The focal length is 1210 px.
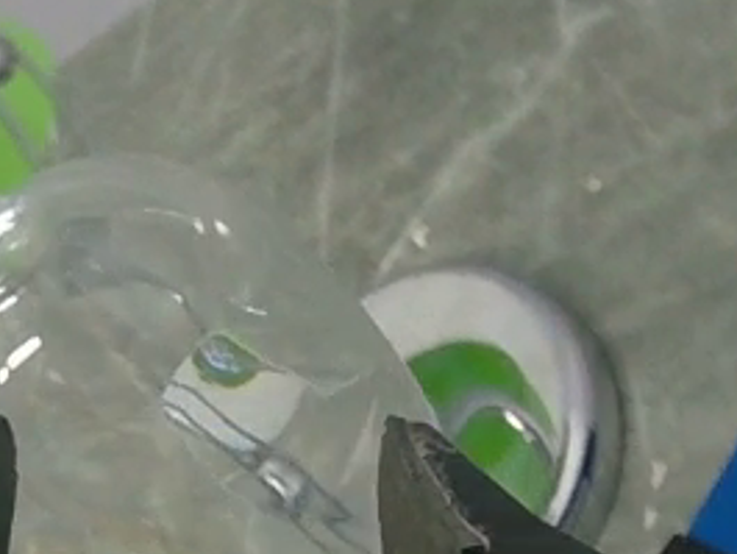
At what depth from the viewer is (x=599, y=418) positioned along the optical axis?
0.409 metres

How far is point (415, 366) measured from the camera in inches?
17.73

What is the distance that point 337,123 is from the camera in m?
0.562

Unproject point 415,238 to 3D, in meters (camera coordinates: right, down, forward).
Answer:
(0.018, -0.016, 0.505)

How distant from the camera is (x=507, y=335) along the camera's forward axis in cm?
43.3

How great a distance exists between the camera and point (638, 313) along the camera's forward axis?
0.430m

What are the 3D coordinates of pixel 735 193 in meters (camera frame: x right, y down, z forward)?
(0.124, -0.028, 0.428)

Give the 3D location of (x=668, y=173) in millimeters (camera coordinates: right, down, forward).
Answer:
(106, -37, 446)

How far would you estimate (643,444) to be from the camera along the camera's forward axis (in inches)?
16.13

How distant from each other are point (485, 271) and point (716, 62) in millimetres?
112

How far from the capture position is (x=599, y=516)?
40.4 centimetres

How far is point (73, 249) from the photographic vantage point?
0.192 metres

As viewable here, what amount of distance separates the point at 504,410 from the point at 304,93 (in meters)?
0.226

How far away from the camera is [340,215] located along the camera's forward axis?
53.5cm
